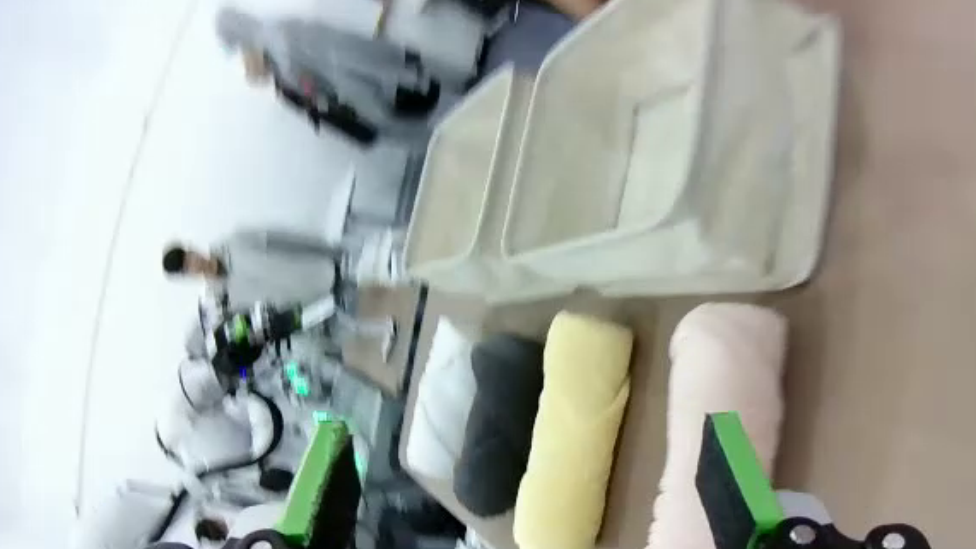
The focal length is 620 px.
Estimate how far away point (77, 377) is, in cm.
358.3
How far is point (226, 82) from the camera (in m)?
4.386
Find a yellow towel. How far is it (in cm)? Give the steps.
Pixel: (588, 349)
Edge pixels: (534, 435), (613, 450)
Span in the image = sqrt((613 - 534)^2 + (450 - 435)^2) = 80 px
Real span ≈ 7.1 cm
Depth = focal length * real span / span in the image = 620 * 7.1 / 80 = 55.0 cm
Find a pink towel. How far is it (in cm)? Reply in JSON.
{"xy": [729, 346], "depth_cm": 37.1}
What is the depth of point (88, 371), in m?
3.631
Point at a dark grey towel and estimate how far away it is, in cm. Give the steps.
Pixel: (508, 363)
Edge pixels: (485, 515), (512, 335)
Span in the image = sqrt((512 - 485)^2 + (515 - 335)^2) = 182 px
Real span ≈ 20.5 cm
Depth = focal length * real span / span in the image = 620 * 20.5 / 182 = 69.8 cm
